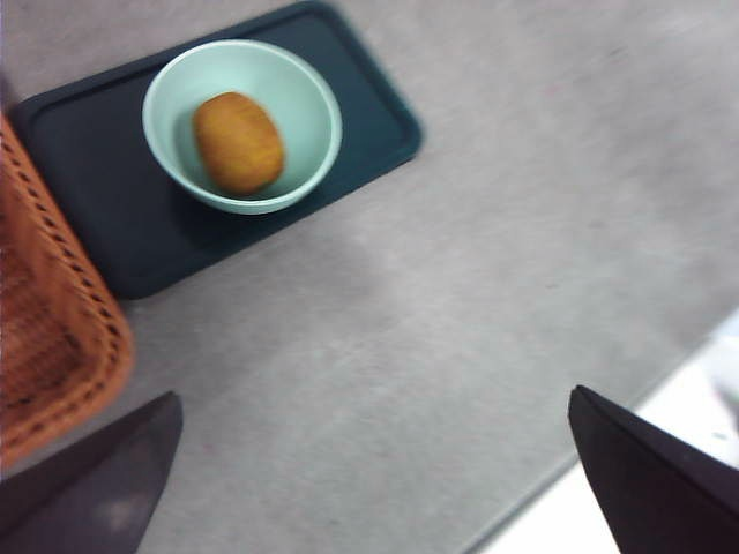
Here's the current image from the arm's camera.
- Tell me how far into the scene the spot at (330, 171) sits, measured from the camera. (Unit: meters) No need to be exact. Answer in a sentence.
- From where the picture was taken, the spot at (330, 171) is about 0.41 m away.
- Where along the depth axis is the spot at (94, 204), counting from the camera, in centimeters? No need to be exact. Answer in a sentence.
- Measured from the camera, the spot at (94, 204) is 36 cm away.
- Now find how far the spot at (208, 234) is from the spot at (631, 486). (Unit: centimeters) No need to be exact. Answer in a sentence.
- The distance from the spot at (631, 486) to the spot at (208, 234) is 33 cm.
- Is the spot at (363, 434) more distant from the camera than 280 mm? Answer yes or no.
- Yes
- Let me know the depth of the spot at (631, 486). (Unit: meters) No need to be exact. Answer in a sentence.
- The distance from the camera to the spot at (631, 486) is 0.10 m.
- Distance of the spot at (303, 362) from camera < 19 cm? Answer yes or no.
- No
